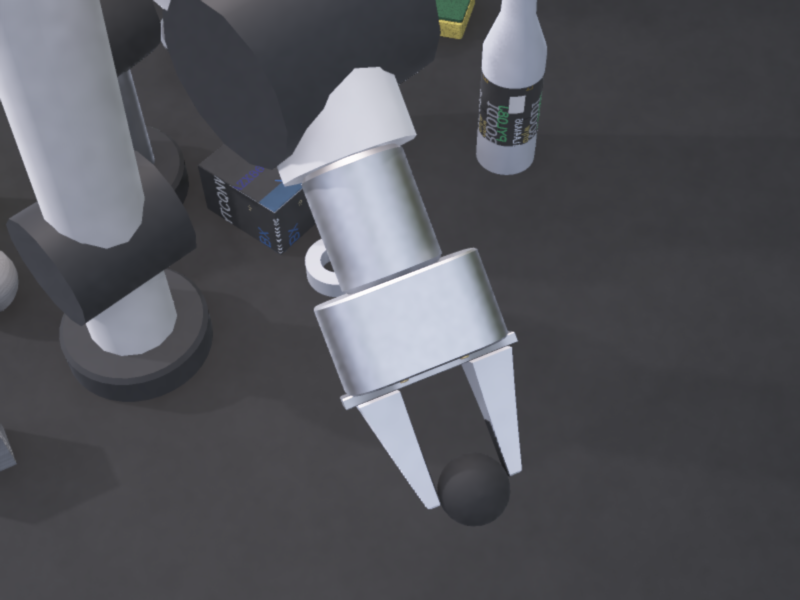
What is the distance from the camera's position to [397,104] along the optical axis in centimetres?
54.9

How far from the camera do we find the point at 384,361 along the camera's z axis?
540 millimetres

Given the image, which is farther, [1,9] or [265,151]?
[1,9]

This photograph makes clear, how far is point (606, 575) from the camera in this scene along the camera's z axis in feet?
2.694

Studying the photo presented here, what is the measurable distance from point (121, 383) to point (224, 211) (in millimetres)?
221

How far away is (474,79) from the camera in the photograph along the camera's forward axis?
1.171 meters

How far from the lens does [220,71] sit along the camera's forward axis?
534 millimetres

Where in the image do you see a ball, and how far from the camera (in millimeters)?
(473, 489), 559 millimeters

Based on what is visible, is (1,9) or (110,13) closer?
(1,9)

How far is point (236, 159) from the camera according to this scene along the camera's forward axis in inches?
39.84

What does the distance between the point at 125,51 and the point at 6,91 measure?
0.831ft

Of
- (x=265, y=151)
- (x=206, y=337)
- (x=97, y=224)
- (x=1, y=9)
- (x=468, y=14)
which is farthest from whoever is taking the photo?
(x=468, y=14)

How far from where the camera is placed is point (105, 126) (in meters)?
0.706

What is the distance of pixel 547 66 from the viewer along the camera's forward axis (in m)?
1.183

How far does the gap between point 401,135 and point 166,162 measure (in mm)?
559

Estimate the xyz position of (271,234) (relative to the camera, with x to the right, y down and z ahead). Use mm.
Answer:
(-122, -62, 1004)

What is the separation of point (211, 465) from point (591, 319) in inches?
14.32

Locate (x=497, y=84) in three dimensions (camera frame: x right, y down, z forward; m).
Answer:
(0.091, -0.202, 0.993)
